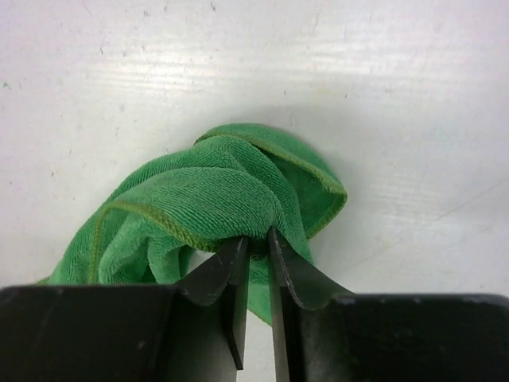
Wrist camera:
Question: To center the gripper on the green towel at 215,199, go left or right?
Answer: left

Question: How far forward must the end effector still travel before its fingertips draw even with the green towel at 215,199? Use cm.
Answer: 0.6

